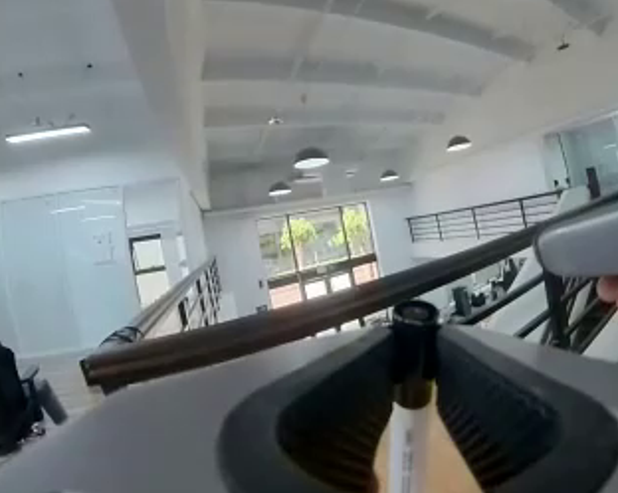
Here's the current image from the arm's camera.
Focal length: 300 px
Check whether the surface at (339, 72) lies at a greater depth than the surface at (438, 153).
no
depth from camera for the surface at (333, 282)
6.38 m
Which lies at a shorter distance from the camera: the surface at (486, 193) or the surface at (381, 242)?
the surface at (486, 193)
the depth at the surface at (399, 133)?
5.90 m
